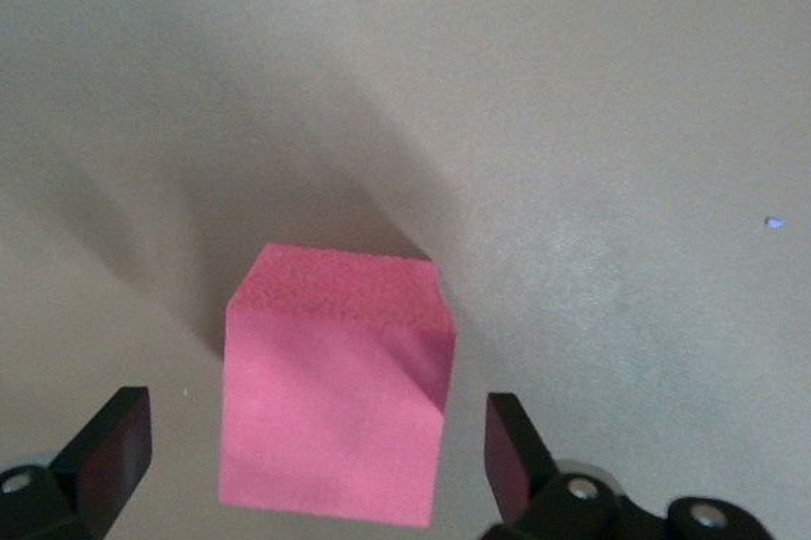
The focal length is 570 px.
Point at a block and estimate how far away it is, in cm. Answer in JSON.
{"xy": [334, 400], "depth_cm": 14.8}
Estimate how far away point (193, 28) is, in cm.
18.8
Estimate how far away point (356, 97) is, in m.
0.191
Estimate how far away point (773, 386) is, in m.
0.206
